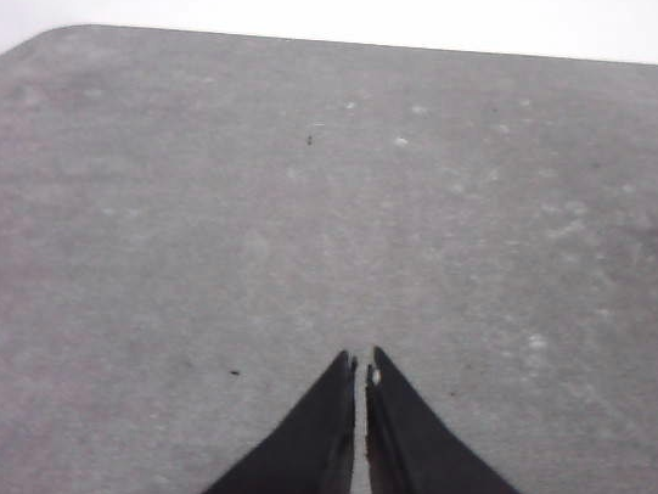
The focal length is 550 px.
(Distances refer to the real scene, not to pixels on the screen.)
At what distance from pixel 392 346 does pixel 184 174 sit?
0.712ft

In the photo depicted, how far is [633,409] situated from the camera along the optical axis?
253 mm

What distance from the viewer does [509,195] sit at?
15.97 inches

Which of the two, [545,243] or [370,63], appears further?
[370,63]

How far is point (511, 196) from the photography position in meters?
0.40

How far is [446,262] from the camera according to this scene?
13.30 inches

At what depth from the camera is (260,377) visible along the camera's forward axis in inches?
10.30

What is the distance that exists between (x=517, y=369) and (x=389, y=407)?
19.2cm

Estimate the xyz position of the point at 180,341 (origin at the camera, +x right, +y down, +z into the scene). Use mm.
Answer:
(-73, 47, 279)

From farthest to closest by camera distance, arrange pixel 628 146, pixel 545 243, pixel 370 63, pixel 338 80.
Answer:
1. pixel 370 63
2. pixel 338 80
3. pixel 628 146
4. pixel 545 243

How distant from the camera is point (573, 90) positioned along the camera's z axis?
0.59m

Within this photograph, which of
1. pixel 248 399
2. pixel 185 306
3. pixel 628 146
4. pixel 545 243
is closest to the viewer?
pixel 248 399

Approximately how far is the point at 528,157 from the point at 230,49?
37.9cm

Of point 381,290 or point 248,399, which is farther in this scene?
point 381,290

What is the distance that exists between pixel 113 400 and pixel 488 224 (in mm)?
251

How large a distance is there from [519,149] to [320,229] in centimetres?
21.5

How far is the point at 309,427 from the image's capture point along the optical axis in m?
0.09

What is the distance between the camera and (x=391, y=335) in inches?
11.25

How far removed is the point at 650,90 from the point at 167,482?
62.7cm

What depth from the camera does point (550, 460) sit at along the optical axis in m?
0.23

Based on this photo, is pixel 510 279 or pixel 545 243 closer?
pixel 510 279

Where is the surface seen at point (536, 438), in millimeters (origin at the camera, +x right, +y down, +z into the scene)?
(90, 83, 239)

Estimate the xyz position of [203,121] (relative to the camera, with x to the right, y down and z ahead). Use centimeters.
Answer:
(-10.9, -11.1, 49.0)
